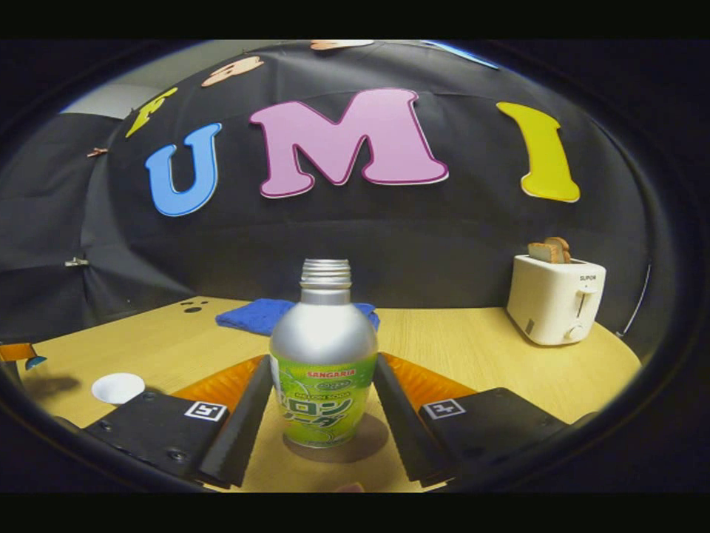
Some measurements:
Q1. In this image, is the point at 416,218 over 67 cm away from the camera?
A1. No

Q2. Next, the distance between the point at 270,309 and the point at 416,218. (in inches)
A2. 13.8 in

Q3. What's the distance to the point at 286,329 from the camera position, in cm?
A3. 11.1 cm

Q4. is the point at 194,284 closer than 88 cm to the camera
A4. Yes

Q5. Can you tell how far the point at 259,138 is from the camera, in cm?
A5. 37.2 cm

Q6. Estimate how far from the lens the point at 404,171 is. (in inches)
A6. 14.7 in

